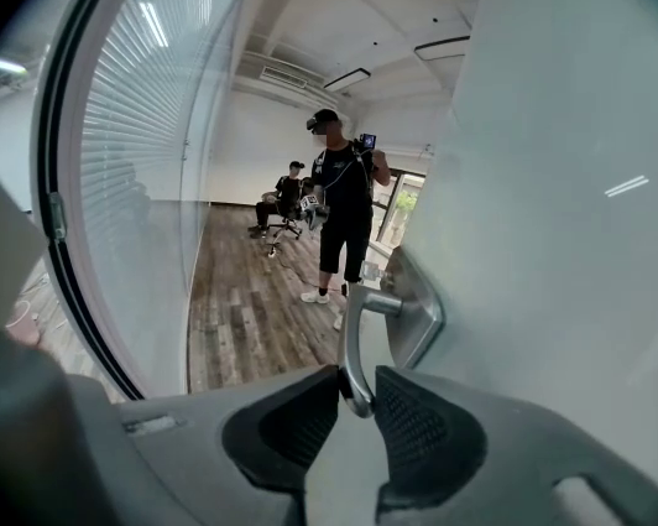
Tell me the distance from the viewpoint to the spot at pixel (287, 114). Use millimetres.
3540
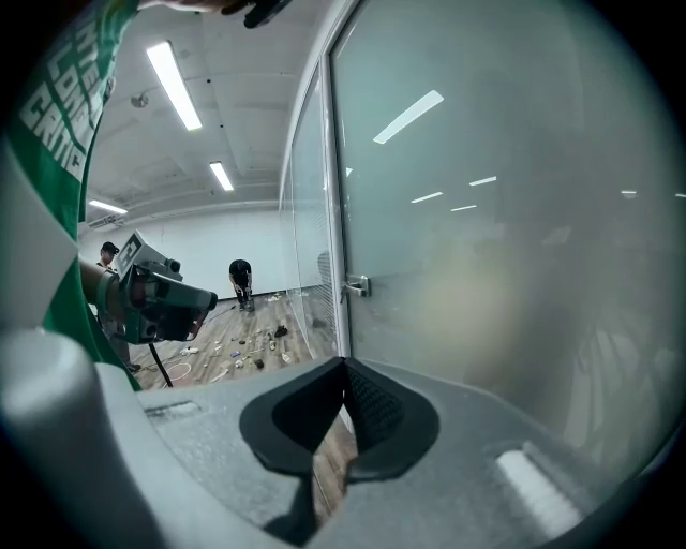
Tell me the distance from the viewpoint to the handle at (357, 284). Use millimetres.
556
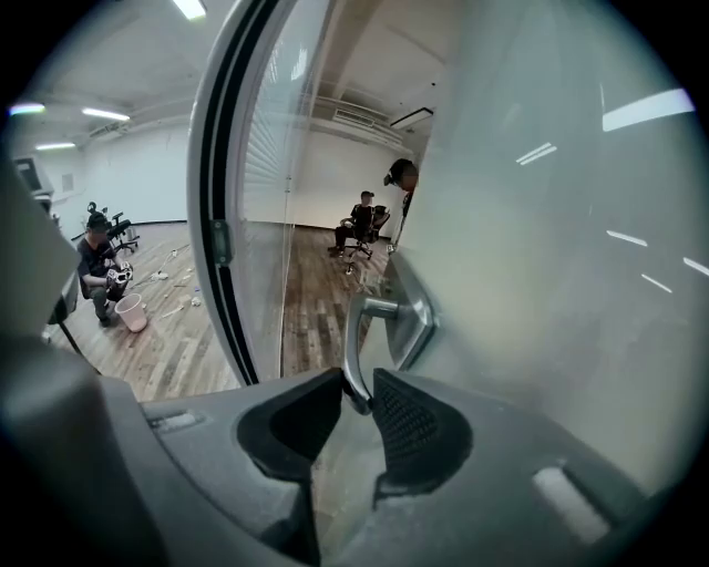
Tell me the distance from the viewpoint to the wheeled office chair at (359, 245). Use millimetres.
3200
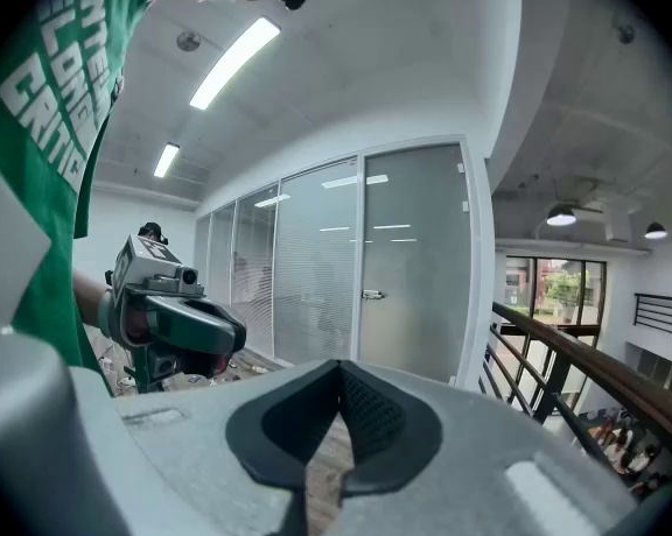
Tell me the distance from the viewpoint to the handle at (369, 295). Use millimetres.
1489
